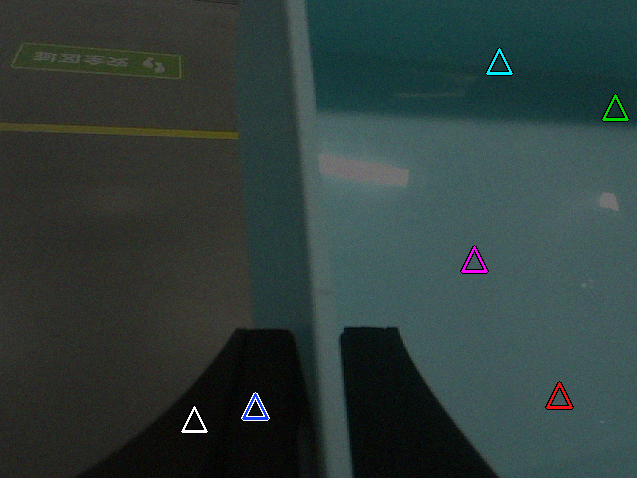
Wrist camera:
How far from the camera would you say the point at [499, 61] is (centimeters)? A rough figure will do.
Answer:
The point at [499, 61] sits about 24 cm away.
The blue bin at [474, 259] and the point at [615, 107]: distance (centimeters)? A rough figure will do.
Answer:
Best guess: 17 cm.
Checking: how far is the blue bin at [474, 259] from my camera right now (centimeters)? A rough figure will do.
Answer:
About 21 cm.
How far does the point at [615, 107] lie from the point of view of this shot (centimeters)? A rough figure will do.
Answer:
31 cm, roughly.
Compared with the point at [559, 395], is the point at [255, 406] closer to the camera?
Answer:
Yes
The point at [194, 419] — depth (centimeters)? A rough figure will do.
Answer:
8 cm or so.
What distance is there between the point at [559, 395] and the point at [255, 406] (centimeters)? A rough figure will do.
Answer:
Around 17 cm, point to point.
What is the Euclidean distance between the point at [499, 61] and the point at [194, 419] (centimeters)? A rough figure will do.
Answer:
Close to 22 cm.
